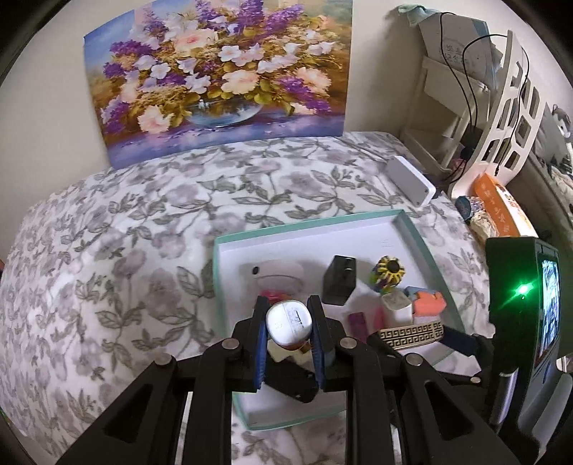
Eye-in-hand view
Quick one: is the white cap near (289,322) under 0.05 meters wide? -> yes
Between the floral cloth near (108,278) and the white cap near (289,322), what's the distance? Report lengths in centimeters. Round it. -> 33 centimeters
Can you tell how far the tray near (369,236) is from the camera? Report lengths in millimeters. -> 321 millimeters
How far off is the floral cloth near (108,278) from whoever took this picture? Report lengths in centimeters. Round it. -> 26 centimeters
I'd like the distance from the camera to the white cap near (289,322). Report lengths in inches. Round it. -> 4 inches
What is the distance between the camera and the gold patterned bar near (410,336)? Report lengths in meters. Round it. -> 0.16 meters
